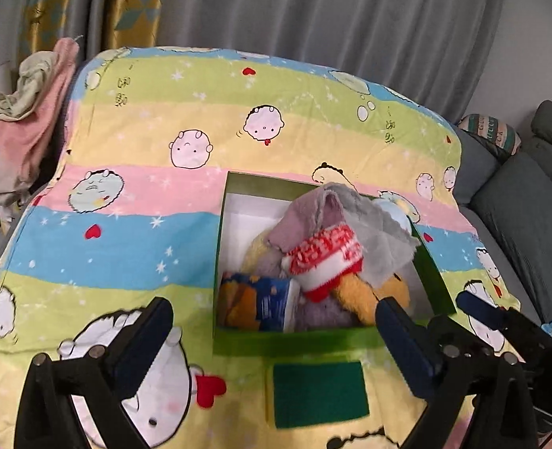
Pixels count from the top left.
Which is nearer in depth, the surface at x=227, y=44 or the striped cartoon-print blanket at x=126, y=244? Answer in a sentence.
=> Between the striped cartoon-print blanket at x=126, y=244 and the surface at x=227, y=44, the nearer to the camera turns out to be the striped cartoon-print blanket at x=126, y=244.
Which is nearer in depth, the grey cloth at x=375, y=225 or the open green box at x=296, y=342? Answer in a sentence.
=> Between the open green box at x=296, y=342 and the grey cloth at x=375, y=225, the nearer to the camera turns out to be the open green box.
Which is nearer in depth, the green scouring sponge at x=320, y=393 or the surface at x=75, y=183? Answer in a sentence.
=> Between the surface at x=75, y=183 and the green scouring sponge at x=320, y=393, the nearer to the camera turns out to be the green scouring sponge at x=320, y=393.
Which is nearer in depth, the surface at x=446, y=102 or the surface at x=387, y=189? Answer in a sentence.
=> Between the surface at x=387, y=189 and the surface at x=446, y=102, the nearer to the camera turns out to be the surface at x=387, y=189.
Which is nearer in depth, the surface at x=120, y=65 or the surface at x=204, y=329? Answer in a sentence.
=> Between the surface at x=204, y=329 and the surface at x=120, y=65, the nearer to the camera turns out to be the surface at x=204, y=329.
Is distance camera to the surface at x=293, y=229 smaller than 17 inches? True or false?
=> true
